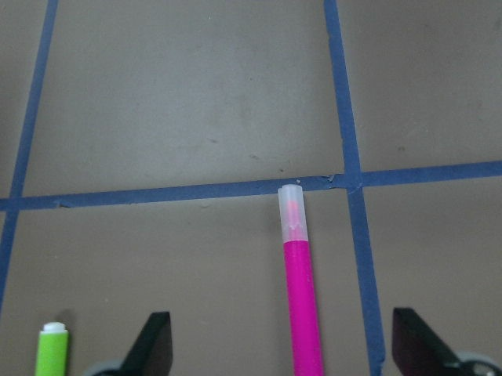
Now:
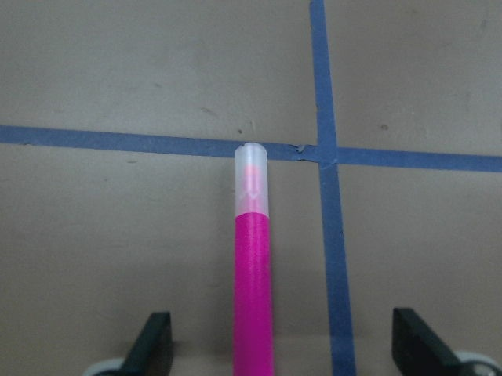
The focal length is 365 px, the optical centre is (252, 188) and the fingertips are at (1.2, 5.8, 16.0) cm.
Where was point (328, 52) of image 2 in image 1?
[348, 86]
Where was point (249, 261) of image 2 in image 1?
[296, 281]
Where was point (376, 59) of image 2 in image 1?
[391, 83]
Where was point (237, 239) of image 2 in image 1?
[286, 262]
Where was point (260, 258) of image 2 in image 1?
[304, 278]
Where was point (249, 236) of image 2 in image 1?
[293, 261]
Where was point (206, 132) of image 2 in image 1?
[256, 175]
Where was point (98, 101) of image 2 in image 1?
[173, 162]
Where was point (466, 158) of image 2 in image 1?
[478, 166]
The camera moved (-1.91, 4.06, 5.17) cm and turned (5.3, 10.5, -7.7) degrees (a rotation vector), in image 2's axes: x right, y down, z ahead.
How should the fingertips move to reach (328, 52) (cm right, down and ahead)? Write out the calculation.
Match in image 1: (348, 86)
Lens distortion: small
Without the rotation = (348, 86) rotated by (-5.3, -10.5, 7.7) degrees = (288, 133)
Parallax in y = 133 - 52 = 81 px
Pixels from centre = 133 - 188 = -55 px
Depth = (focal length * move down - pixels from centre * move ahead) / parallax = (365 * 4.06 - (-55) * 5.17) / 81 = (1481.9 - (-284.35)) / 81 = 1766.25 / 81 = 21.8 cm
Right of the camera = (x - centre x) * depth / focal length = (328 - 252) * 21.8 / 365 = 4.5 cm
Down from the camera = (y - centre y) * depth / focal length = (52 - 188) * 21.8 / 365 = -8.1 cm
From the fingertips = (right, down, depth) - fingertips = (4.5, -8.1, 21.8) - (1.2, 5.8, 16.0) = (3.3, -13.9, 5.8) cm
Between the fingers? no
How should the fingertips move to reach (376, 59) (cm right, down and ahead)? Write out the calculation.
Match in image 1: (391, 83)
Lens distortion: small
Without the rotation = (391, 83) rotated by (-5.3, -10.5, 7.7) degrees = (326, 137)
Parallax in y = 137 - 59 = 78 px
Pixels from centre = 137 - 188 = -51 px
Depth = (focal length * move down - pixels from centre * move ahead) / parallax = (365 * 4.06 - (-51) * 5.17) / 78 = (1481.9 - (-263.67)) / 78 = 1745.57 / 78 = 22.4 cm
Right of the camera = (x - centre x) * depth / focal length = (376 - 252) * 22.4 / 365 = 7.6 cm
Down from the camera = (y - centre y) * depth / focal length = (59 - 188) * 22.4 / 365 = -7.9 cm
From the fingertips = (right, down, depth) - fingertips = (7.6, -7.9, 22.4) - (1.2, 5.8, 16.0) = (6.4, -13.7, 6.4) cm
Between the fingers? no
